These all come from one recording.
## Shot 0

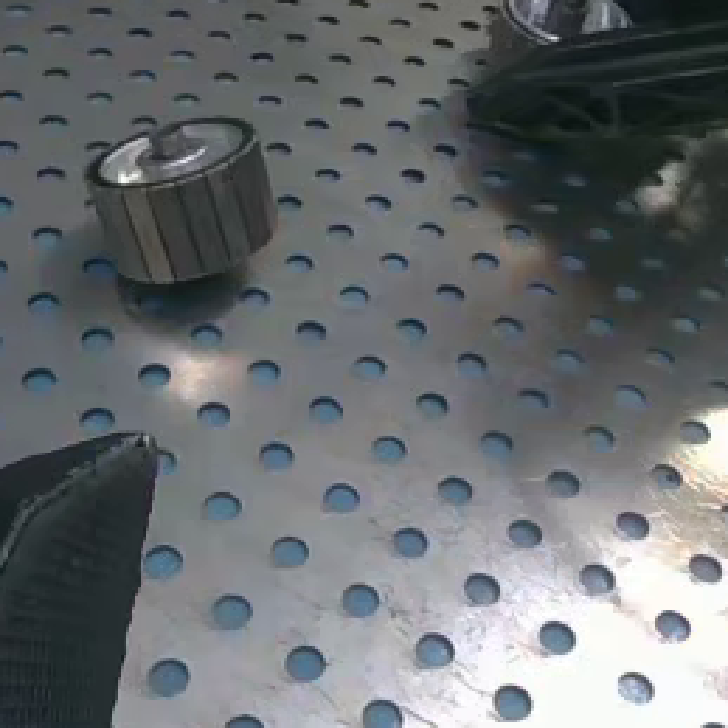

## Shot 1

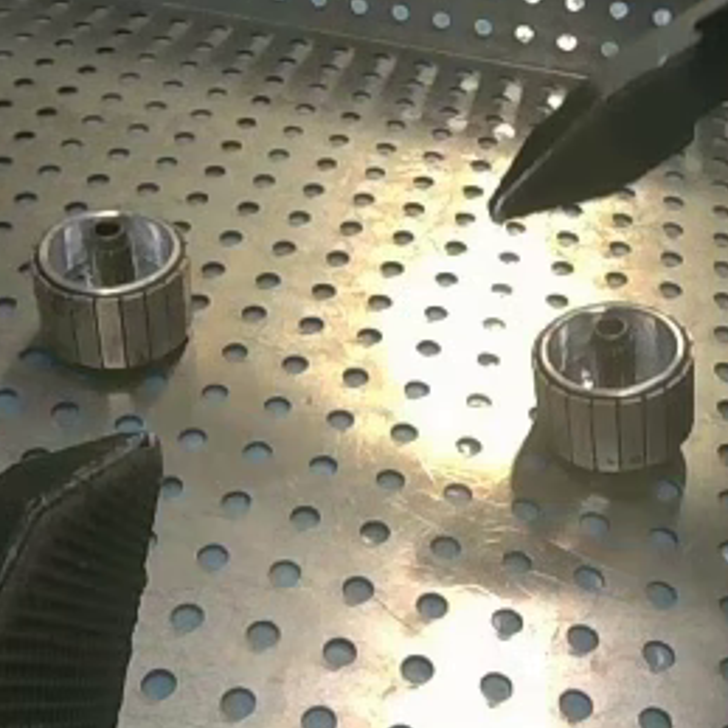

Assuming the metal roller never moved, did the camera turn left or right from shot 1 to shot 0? right
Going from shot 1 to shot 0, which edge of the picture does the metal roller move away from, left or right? right
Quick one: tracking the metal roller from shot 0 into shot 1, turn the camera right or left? right
